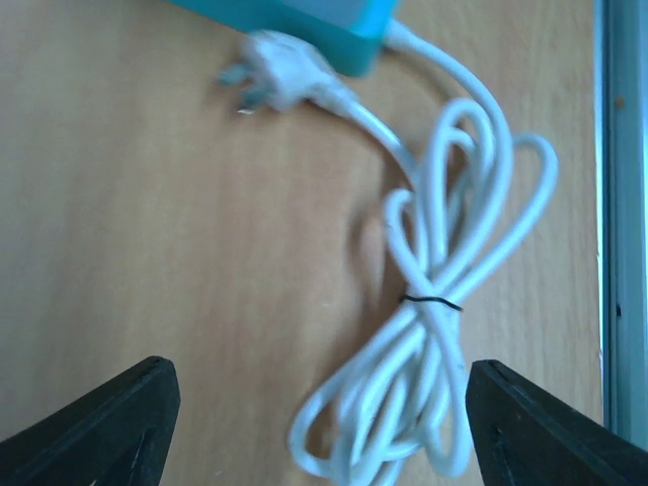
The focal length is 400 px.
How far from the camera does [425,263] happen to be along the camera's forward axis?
0.17 metres

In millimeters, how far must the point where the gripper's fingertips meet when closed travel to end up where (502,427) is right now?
40

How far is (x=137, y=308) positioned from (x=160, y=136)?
0.08 meters

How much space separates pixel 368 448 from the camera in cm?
14.7

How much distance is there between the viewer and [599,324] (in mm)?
194

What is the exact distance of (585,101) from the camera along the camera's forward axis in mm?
215

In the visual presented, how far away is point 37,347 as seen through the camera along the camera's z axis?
0.17 meters

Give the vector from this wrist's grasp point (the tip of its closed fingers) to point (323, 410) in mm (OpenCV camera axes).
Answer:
(1, 41, 78)

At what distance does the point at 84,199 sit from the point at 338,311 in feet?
0.42

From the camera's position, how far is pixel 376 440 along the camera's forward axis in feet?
0.49

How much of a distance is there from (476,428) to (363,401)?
2.35 inches

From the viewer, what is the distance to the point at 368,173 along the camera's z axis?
0.20 metres

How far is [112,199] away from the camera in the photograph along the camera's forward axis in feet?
0.59

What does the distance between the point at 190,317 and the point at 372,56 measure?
14.8 centimetres

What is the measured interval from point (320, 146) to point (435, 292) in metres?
0.09

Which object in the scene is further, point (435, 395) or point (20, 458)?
point (435, 395)

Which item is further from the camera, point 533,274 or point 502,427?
point 533,274

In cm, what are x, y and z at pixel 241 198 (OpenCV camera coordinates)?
(-3.7, -1.9, 18.7)

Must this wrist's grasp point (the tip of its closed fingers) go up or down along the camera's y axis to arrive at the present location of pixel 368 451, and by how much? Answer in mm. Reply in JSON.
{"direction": "down", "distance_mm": 44}

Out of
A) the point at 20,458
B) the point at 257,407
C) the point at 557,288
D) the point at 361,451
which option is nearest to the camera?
the point at 20,458

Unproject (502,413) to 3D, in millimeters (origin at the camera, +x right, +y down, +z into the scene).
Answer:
(34, 33, 74)

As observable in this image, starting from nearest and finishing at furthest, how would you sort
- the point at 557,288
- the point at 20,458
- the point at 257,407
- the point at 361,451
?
the point at 20,458 → the point at 361,451 → the point at 257,407 → the point at 557,288

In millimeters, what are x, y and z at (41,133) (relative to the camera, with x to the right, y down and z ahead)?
(-130, -50, 183)

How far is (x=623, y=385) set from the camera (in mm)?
190

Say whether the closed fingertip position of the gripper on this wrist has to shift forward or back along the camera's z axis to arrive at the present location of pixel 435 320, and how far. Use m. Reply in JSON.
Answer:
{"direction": "forward", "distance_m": 0.053}

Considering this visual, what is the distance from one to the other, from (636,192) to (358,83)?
0.16 m

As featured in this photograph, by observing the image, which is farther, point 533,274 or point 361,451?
point 533,274
